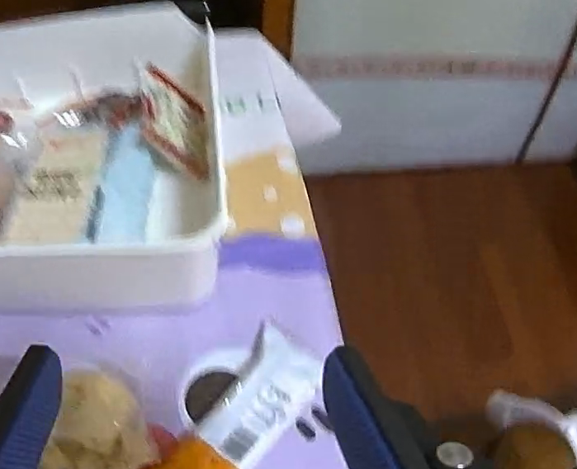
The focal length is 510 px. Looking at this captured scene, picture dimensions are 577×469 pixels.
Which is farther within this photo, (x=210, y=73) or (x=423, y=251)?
(x=423, y=251)

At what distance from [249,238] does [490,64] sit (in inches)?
38.97

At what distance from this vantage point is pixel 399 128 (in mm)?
1227

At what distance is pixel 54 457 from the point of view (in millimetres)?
240

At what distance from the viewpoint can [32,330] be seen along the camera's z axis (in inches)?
11.85

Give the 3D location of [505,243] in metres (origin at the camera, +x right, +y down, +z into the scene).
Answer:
(0.582, 0.025, 1.260)

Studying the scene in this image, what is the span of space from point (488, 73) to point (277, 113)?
89.1cm

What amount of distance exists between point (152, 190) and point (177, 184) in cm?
2.4

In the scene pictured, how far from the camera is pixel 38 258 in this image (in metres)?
0.247

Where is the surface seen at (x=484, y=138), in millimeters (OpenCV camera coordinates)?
(553, -257, 1313)

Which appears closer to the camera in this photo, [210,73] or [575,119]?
[210,73]

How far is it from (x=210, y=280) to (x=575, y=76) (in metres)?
1.291

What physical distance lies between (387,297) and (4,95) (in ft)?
3.014

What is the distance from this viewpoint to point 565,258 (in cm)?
125.2

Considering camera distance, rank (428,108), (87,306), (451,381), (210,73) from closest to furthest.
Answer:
(87,306), (210,73), (451,381), (428,108)

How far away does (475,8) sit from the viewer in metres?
0.966

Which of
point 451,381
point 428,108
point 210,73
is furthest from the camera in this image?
point 428,108

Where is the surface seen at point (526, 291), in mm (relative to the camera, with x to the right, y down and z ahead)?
(610, 144, 1179)

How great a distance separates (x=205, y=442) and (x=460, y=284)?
102.7 centimetres

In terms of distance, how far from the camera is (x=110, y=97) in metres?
0.391

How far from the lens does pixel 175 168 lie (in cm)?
38.5

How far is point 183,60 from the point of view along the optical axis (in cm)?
42.7

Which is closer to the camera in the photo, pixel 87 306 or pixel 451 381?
pixel 87 306
